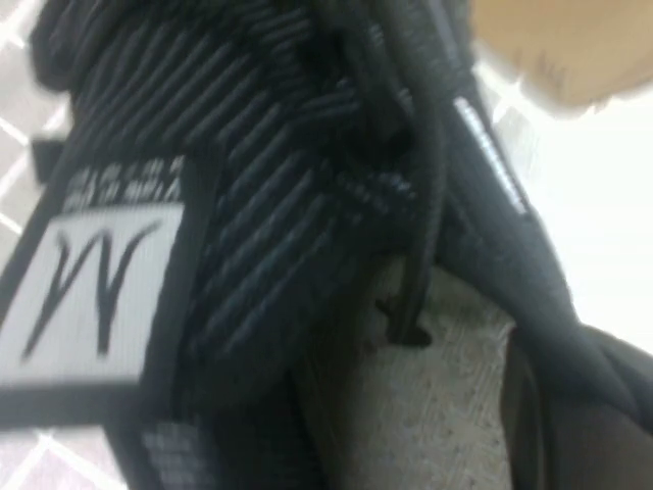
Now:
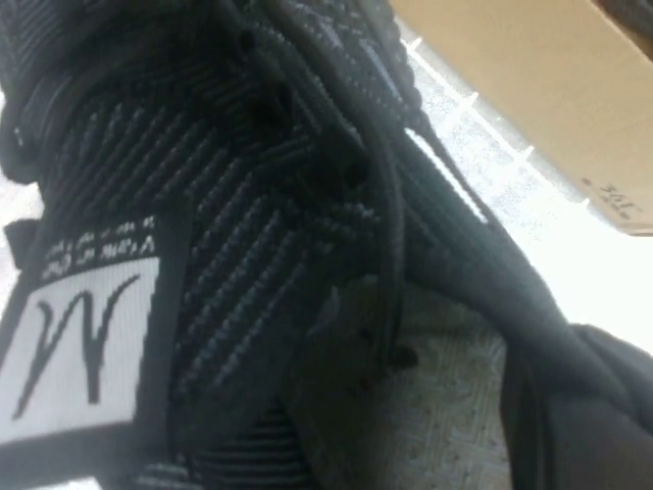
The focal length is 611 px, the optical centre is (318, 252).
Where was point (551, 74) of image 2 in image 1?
out of view
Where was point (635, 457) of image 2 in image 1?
on the gripper
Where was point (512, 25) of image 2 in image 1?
out of view
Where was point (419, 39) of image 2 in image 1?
out of view
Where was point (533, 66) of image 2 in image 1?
out of view
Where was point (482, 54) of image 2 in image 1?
out of view
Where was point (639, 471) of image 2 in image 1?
on the gripper
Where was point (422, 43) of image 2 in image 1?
out of view
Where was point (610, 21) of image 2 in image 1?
out of view
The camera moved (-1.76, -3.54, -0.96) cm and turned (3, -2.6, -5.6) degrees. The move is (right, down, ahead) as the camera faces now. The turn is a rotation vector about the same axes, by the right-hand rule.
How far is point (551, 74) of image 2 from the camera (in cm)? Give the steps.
Same point in image 1: out of view, so can't triangulate
Estimated depth ≈ 31.3 cm
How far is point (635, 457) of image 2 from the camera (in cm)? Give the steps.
Same point in image 1: it moves with the camera, so can't triangulate
Estimated depth ≈ 7.1 cm
